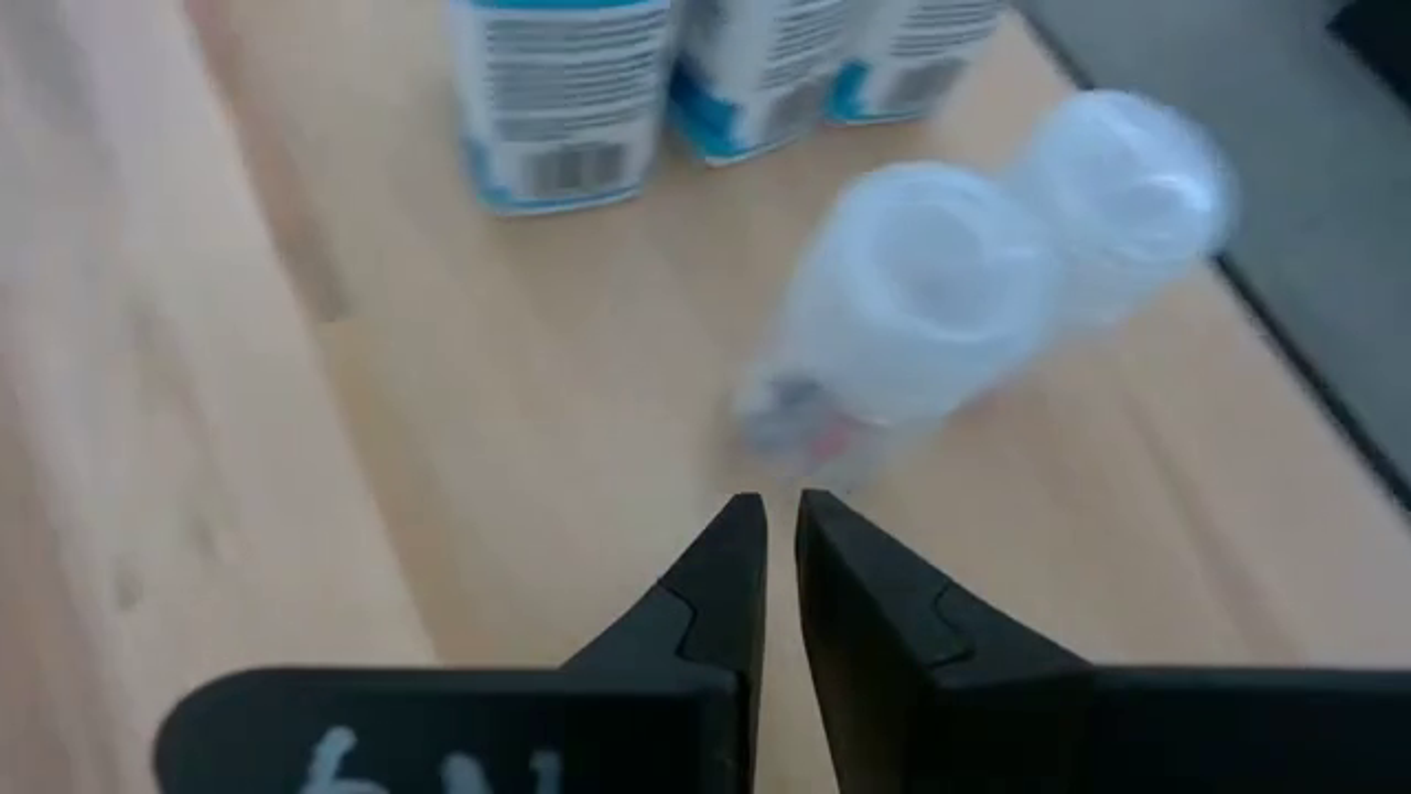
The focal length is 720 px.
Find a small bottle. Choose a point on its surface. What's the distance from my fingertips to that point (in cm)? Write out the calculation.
Where the fingertips would meet: at (781, 523), depth ≈ 10.9 cm
Small bottle: at (1118, 175), depth ≈ 10.7 cm
Ahead = object depth - fingertip depth = 10.7 - 10.9 = -0.2 cm
Right of the fingertips ≈ 5.1 cm
Down from the fingertips ≈ -5.3 cm
Straight-line distance = sqrt(ahead^2 + right^2 + down^2) = sqrt((-0.2)^2 + 5.1^2 + (-5.3)^2) = 7.4 cm
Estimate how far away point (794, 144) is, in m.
0.173
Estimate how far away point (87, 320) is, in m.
0.268
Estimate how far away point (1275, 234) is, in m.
1.656
